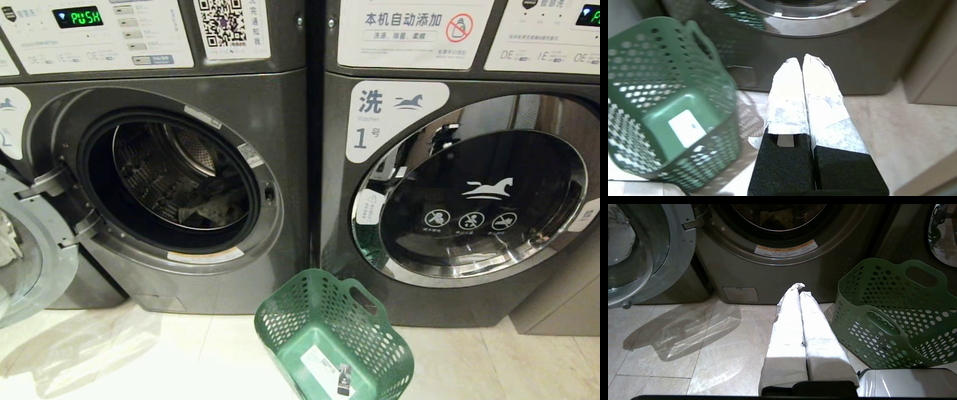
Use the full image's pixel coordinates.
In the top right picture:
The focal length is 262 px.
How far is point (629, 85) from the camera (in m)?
0.743
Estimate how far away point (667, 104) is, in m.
0.853
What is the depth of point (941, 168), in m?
0.485
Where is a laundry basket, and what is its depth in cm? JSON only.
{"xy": [653, 98], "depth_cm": 82.3}
